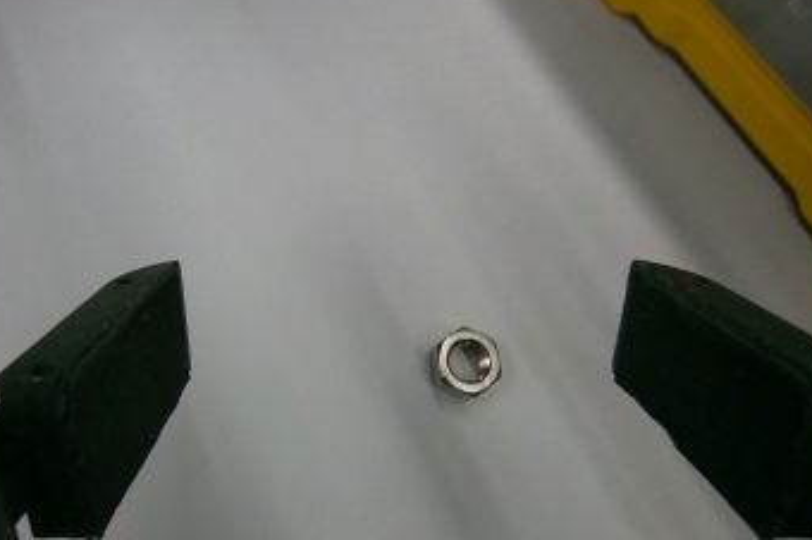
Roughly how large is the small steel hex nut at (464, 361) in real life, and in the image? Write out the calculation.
Physical span ~ 2.3 cm
Endpoints: (431, 361), (500, 361)
Span in pixels = 500 - 431 = 69 px
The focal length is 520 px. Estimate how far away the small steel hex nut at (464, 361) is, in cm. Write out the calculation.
Distance = focal length * physical span / span in pixels = 520 * 2.3 / 69 = 17.3 cm
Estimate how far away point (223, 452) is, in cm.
16.4
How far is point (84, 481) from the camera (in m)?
0.063
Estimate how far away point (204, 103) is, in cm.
20.8
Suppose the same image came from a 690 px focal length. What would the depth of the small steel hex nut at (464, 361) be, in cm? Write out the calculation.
Distance = focal length * physical span / span in pixels = 690 * 2.3 / 69 = 23.0 cm
